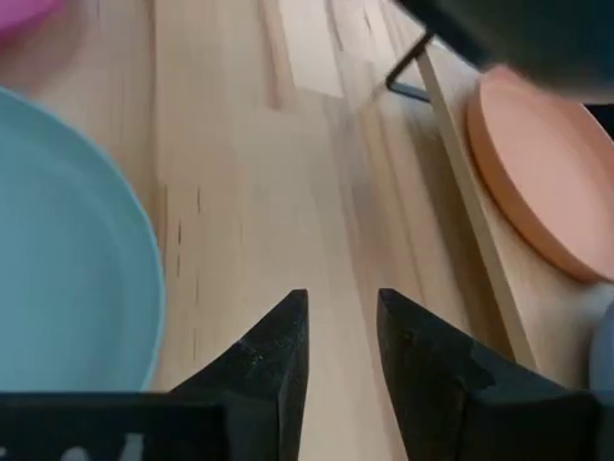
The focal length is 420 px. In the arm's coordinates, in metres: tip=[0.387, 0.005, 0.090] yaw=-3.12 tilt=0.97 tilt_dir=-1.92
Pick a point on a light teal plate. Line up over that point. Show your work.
Light teal plate: pixel (5, 256)
Spot straight below the gripper: (228, 371)
Gap right in the picture ~ -0.096 m
Gap up in the picture ~ 0.034 m
Picture right, in the arm's axes = (cos(yaw), sin(yaw)) = (cos(-3.12), sin(-3.12)) = (-1.000, -0.022)
Picture up, in the arm's axes = (-sin(yaw), cos(yaw)) = (0.022, -1.000)
Move = gap right * picture right + gap up * picture up = -0.096 * (-1.000, -0.022) + 0.034 * (0.022, -1.000) = (0.097, -0.032) m
New position = tip + move = (0.387, 0.005) + (0.097, -0.032) = (0.484, -0.027) m
Distance to move = sqrt(0.097**2 + (-0.032)**2) = 0.102 m
Already lined up (within 0.02 m)? 0.102 >= 0.02, so no
